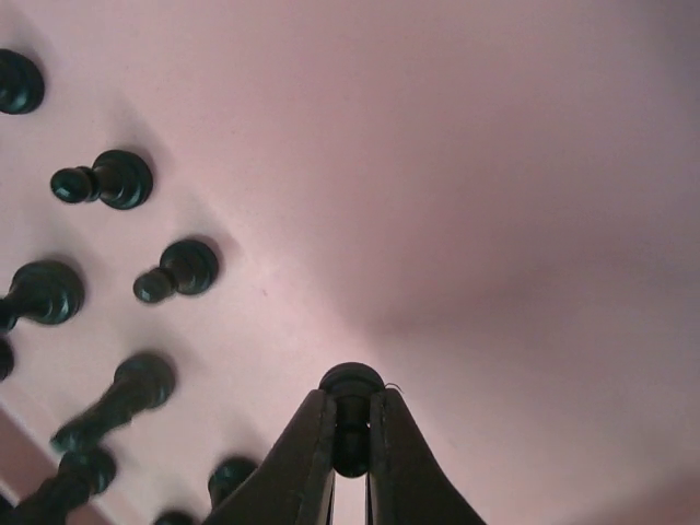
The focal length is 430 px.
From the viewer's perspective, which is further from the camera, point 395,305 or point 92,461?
point 92,461

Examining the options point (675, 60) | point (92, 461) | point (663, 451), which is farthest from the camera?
point (92, 461)

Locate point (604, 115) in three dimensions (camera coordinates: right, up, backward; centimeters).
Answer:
(5.7, 3.3, -9.5)

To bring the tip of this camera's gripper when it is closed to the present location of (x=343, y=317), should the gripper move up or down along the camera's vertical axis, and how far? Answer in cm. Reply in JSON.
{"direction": "up", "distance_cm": 1.9}

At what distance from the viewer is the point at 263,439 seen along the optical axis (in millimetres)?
130

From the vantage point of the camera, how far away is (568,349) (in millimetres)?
109

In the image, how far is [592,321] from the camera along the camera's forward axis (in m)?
0.106

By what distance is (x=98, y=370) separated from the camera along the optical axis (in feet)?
0.434

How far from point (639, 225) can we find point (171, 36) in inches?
4.77

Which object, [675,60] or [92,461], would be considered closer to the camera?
[675,60]

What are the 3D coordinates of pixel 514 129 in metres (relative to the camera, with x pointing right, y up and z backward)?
(0.038, 0.030, -0.098)

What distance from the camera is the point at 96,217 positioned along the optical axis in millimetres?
119

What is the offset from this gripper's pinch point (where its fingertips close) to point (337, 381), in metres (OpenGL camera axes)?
(-0.004, 0.008, 0.004)

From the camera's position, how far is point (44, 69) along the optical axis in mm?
111

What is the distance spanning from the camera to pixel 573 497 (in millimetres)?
118

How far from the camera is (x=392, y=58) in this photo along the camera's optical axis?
0.098m

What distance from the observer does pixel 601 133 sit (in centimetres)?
9.6

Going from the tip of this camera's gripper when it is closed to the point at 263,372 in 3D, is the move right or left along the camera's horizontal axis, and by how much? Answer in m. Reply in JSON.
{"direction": "left", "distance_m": 0.026}

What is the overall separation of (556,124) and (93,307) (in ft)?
0.443

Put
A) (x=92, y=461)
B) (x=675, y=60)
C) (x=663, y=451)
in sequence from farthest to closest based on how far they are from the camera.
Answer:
(x=92, y=461)
(x=663, y=451)
(x=675, y=60)

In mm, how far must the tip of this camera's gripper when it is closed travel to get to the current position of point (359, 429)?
12

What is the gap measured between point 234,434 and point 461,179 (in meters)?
0.100

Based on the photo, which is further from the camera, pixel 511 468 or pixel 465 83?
pixel 511 468

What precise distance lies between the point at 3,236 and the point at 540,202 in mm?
150

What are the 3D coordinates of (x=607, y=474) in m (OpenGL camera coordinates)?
(0.070, -0.058, -0.115)

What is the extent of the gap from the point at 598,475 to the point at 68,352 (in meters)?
0.160

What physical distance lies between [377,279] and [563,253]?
0.151ft
